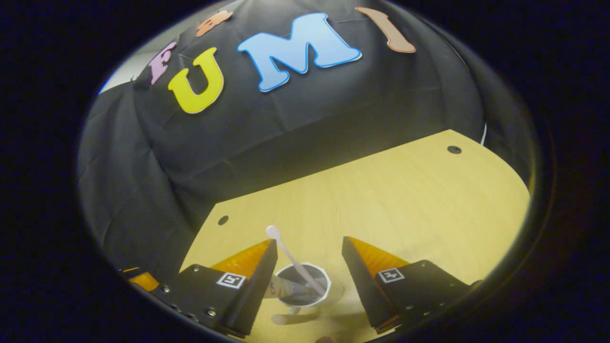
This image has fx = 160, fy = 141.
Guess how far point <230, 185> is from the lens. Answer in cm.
66.8 cm
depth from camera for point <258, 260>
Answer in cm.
10.4 cm
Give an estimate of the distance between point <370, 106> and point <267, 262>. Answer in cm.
50.3 cm
